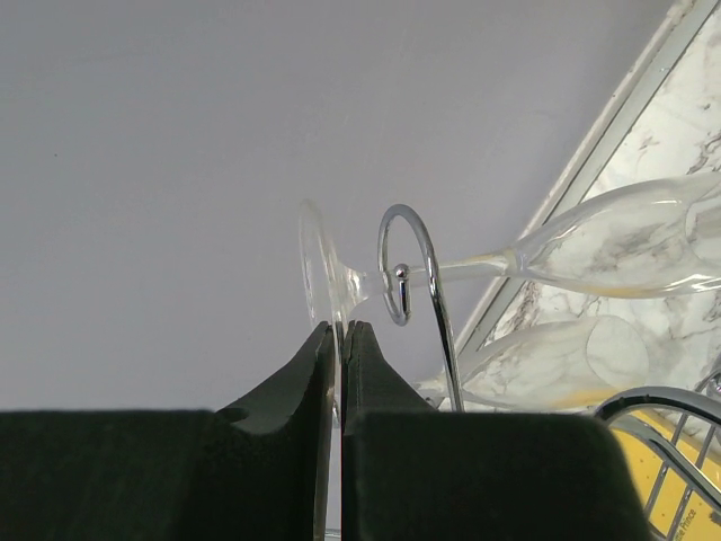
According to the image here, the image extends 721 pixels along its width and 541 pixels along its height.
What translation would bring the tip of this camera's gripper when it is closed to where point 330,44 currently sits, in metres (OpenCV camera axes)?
(-0.018, -0.188, 0.173)

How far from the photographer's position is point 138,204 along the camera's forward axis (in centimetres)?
35.6

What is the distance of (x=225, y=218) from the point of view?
39.3cm

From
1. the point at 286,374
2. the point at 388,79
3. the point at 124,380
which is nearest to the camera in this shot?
the point at 286,374

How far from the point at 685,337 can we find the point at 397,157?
11.74 inches

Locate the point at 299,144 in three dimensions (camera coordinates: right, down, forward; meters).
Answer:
(-0.055, -0.110, 0.369)

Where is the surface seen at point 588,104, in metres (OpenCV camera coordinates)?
(0.225, -0.173, 0.439)

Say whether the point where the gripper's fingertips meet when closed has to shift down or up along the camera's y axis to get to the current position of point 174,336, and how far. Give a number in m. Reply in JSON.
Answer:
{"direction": "down", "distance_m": 0.045}

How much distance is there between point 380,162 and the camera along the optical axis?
408mm

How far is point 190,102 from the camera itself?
0.317 m

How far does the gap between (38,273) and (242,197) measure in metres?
0.180

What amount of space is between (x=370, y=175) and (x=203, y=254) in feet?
0.565

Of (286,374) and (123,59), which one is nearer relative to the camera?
(286,374)

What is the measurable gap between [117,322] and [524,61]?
0.450m

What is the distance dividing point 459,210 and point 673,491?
1.058 ft

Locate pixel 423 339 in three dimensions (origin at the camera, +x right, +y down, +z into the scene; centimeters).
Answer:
(8.6, 9.3, 65.1)

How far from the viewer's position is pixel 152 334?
0.456 m

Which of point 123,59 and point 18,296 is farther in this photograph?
point 18,296

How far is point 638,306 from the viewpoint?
0.413m

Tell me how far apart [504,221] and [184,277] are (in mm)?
359

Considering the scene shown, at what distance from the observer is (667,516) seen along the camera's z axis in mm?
379

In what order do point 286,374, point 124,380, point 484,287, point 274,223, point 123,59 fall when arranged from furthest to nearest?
point 484,287 → point 124,380 → point 274,223 → point 123,59 → point 286,374

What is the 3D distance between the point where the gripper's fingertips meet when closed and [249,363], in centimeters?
42.7

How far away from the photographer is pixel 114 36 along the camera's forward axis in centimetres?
27.5

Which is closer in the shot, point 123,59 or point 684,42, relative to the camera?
point 123,59

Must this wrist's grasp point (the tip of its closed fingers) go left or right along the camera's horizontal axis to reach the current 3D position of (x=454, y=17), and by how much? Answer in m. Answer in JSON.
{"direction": "right", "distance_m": 0.077}

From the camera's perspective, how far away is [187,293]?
436mm
